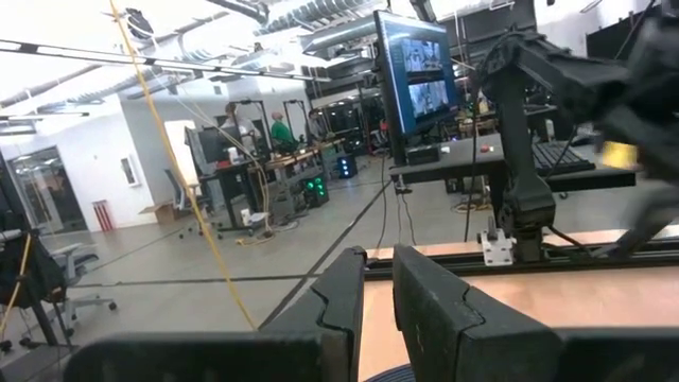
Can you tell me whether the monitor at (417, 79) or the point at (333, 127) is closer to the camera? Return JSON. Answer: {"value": "monitor at (417, 79)"}
